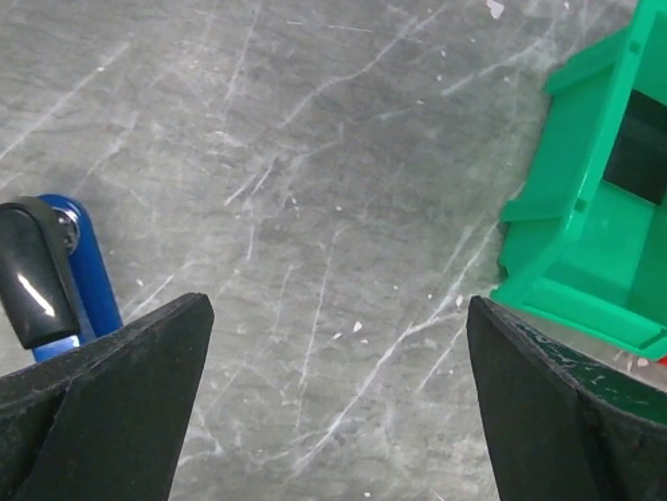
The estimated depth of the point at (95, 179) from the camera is 29.0 centimetres.
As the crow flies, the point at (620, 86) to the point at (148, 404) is 26.6 centimetres.
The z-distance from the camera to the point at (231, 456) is 30.4 centimetres.
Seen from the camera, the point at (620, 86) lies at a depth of 26.0 centimetres.
